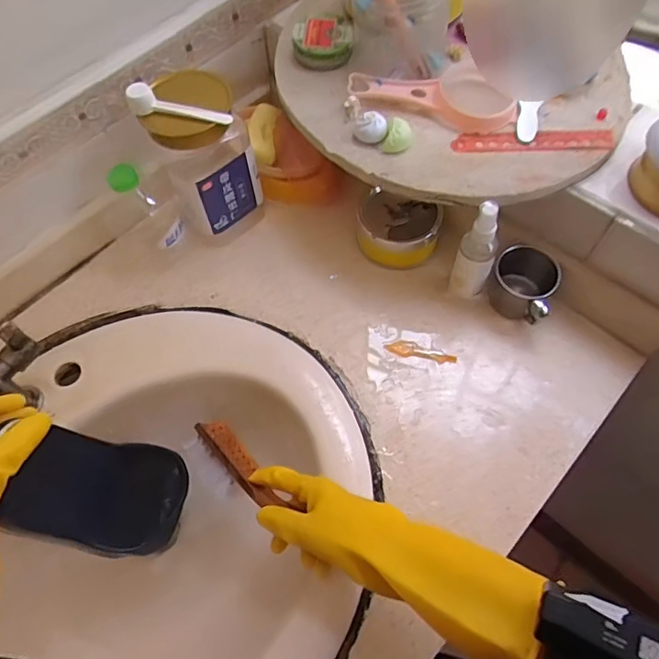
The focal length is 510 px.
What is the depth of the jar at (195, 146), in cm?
59.8
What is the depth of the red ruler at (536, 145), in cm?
52.1
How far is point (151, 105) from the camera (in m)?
0.508
